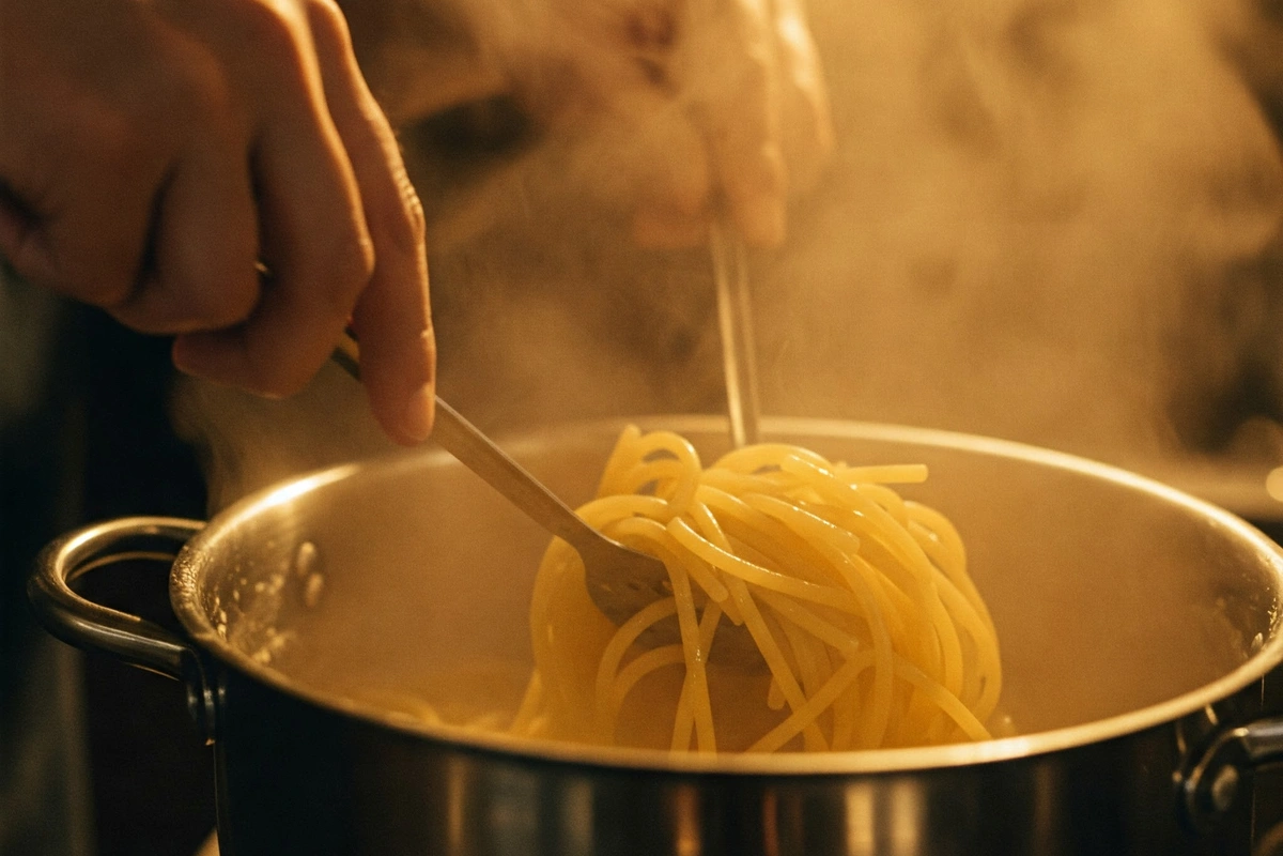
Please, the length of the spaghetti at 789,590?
10.9cm
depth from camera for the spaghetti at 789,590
42.1cm
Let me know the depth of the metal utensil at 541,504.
41.4cm
